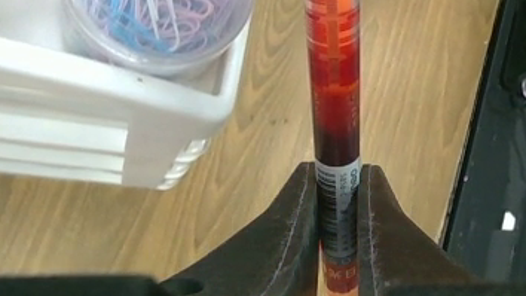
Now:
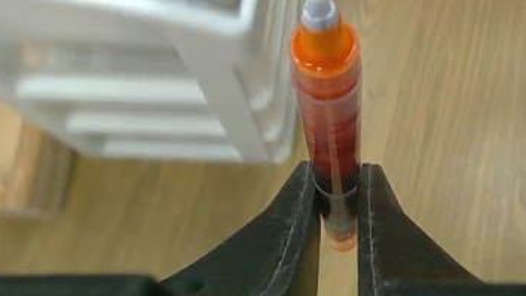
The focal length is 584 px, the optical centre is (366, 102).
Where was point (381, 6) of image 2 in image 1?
[291, 23]
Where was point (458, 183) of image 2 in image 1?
hidden
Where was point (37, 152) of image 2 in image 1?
out of view
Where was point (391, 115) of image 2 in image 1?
[292, 145]
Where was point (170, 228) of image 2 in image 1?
[20, 260]
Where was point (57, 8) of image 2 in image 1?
out of view
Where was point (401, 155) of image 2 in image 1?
hidden
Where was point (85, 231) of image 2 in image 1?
out of view
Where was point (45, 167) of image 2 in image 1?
out of view
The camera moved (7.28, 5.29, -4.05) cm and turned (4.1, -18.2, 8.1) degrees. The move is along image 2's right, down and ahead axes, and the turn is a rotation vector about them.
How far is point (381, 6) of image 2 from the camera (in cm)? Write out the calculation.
Same point in image 1: (291, 23)
Lens distortion: small
Without the rotation = (291, 23) rotated by (-4.1, 18.2, -8.1) degrees = (470, 63)
Parallax in x = 470 - 381 = 89 px
Pixels from centre = 470 - 366 = 104 px
Depth = (focal length * move right - pixels from centre * move ahead) / parallax = (584 * 7.28 - 104 * (-4.05)) / 89 = (4251.52 - (-421.2)) / 89 = 4672.72 / 89 = 52.5 cm
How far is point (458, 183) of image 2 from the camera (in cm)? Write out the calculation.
Same point in image 1: hidden, so can't triangulate
Depth by eye ~ 47.0 cm
